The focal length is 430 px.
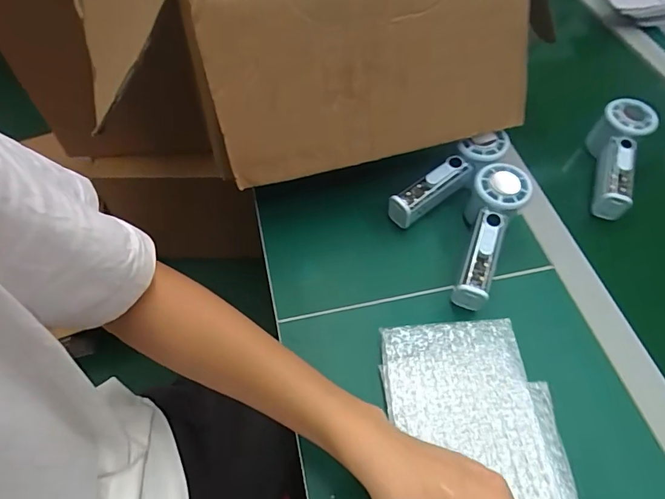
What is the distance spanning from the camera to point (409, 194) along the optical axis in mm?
459

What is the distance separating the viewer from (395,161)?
0.451 metres

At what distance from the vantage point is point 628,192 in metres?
0.471

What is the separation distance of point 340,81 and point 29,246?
10.88 inches

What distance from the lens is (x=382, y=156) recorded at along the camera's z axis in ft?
1.426

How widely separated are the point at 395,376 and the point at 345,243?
0.183 meters

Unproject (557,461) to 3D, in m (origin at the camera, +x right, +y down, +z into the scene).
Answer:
(0.181, 0.170, 0.344)

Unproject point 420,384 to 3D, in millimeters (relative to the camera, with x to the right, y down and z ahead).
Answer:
(75, 116, 368)

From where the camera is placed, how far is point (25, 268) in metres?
0.237

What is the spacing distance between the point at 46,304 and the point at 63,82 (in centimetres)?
82.4

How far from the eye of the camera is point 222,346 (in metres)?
0.320

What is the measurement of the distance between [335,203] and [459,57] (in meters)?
0.193

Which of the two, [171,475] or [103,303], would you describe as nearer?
[103,303]

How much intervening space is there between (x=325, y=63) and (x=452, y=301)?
0.256 metres

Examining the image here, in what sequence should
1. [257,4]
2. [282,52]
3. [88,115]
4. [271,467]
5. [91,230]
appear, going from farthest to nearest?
[88,115]
[271,467]
[282,52]
[257,4]
[91,230]

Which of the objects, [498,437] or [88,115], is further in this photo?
[88,115]

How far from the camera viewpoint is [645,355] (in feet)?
1.415

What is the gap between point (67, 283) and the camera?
0.260m

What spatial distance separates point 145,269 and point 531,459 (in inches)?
12.86

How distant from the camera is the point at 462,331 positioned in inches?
15.23

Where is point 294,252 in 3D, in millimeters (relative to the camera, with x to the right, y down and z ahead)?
(-45, 4, 504)

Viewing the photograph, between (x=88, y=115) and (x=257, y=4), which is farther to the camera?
(x=88, y=115)

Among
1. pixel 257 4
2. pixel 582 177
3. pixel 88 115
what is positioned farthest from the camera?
pixel 88 115
